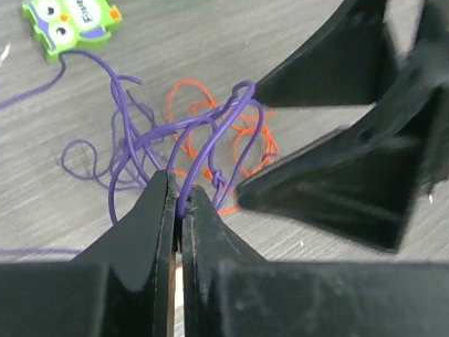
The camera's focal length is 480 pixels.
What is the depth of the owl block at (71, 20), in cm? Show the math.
Real size ≈ 6.6 cm
Opposite edges: (36, 35), (110, 4)
Size in the image = √((110 - 36)² + (35 - 4)²) = 80 px
Distance = focal length × real size / size in the image = 480 × 6.6 / 80 = 39.6 cm
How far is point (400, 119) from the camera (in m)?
0.178
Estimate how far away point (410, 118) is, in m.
0.177
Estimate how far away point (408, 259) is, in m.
0.453
